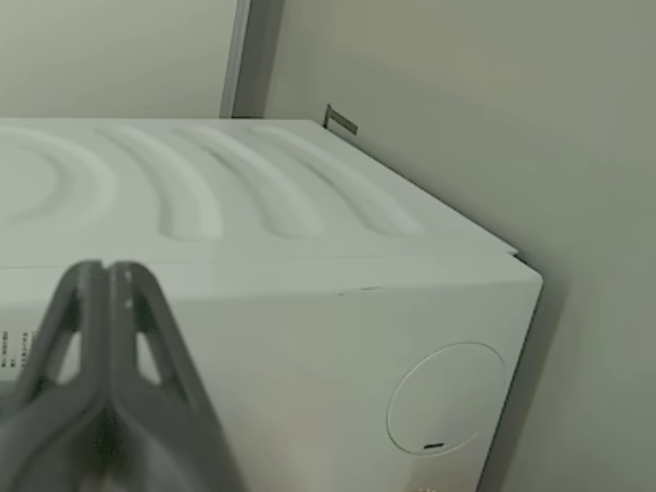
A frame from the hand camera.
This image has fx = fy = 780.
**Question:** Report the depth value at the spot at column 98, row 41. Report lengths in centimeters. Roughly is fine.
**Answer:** 69 cm

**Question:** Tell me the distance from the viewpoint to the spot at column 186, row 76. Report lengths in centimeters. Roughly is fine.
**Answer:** 75 cm

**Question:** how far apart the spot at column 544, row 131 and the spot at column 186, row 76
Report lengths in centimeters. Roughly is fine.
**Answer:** 36 cm

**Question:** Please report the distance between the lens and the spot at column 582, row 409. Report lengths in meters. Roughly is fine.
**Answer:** 0.51 m

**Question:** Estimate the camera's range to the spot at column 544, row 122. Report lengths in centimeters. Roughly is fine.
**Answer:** 52 cm

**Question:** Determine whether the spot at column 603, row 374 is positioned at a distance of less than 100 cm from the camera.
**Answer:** Yes

